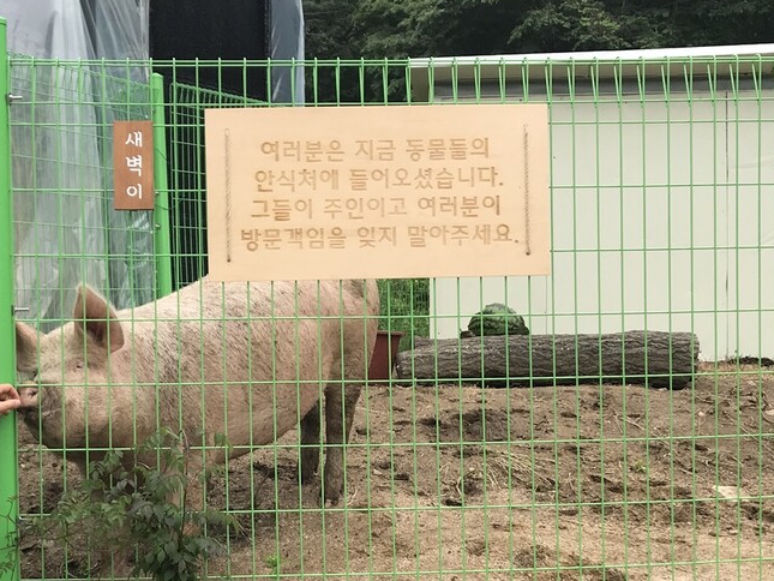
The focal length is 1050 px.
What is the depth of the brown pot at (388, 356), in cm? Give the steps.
Edges: (390, 331), (379, 381)
Physical size ≈ 38.4 cm
Apparent size = √((390 - 379)² + (381 - 331)²) = 51 px
Depth = focal length · physical size / apparent size = 1050 · 38.4 / 51 = 790.6 cm
